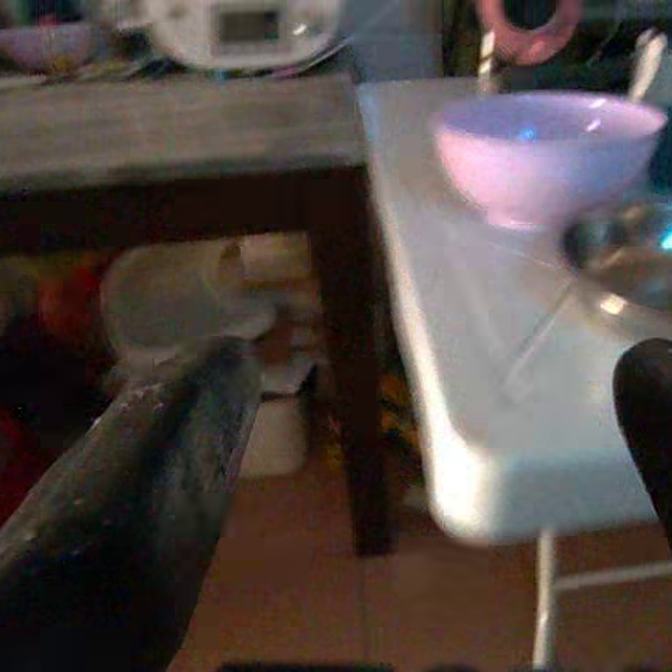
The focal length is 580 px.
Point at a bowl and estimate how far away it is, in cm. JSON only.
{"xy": [525, 168], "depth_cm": 31.0}
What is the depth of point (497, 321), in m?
0.275
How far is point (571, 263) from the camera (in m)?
0.274
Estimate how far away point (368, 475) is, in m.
0.834
